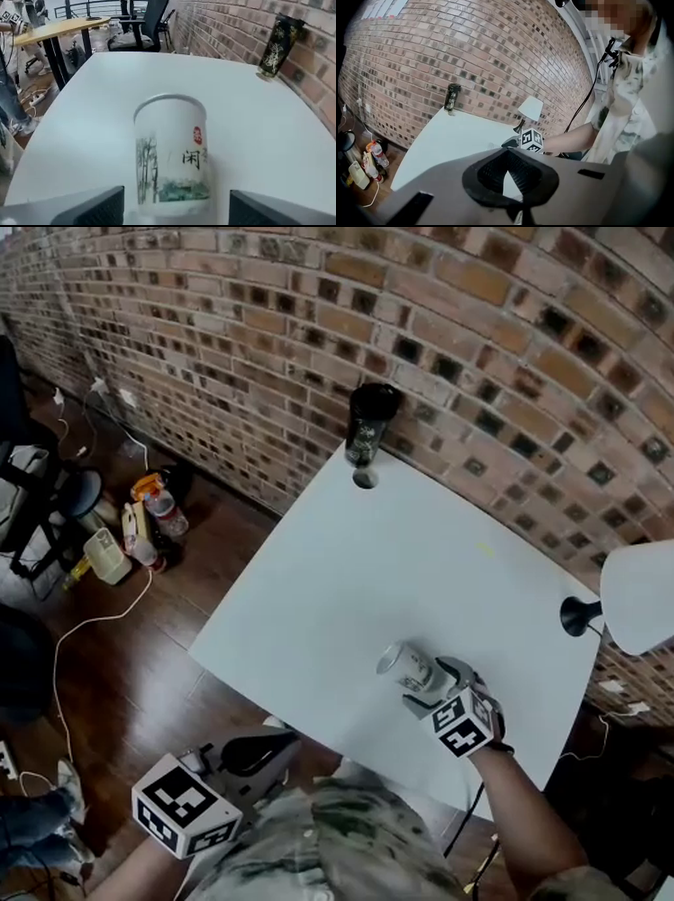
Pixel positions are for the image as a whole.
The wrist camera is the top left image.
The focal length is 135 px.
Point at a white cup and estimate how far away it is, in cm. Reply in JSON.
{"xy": [170, 155], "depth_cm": 7.1}
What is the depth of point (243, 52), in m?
0.596
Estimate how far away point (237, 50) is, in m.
0.643
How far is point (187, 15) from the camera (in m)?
1.555
